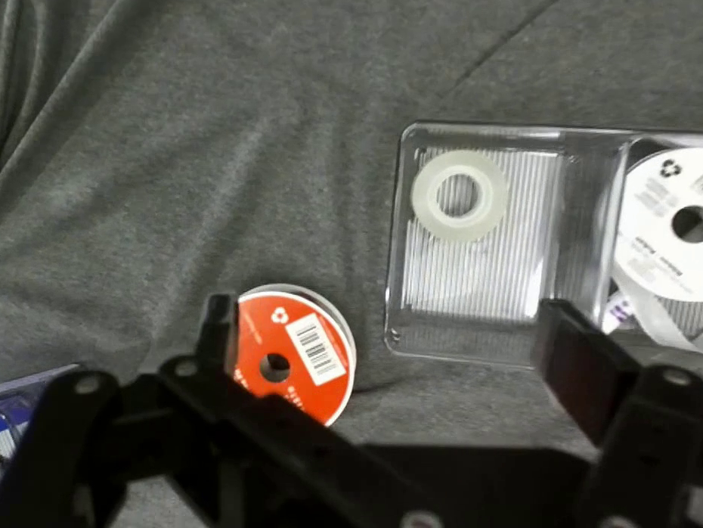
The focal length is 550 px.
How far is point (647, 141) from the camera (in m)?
0.326
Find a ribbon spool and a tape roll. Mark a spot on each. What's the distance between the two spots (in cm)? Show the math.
Ribbon spool: at (674, 263), depth ≈ 32.3 cm
Tape roll: at (459, 230), depth ≈ 34.7 cm
Offset in the image plane ≈ 12.0 cm
Depth offset = 34.7 − 32.3 = 2.4 cm
Straight-line distance = √(offset in the image plane² + depth offset²) = √(12.0² + 2.4²) = 12.2 cm
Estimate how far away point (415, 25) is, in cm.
33.3
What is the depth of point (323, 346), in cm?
35.6
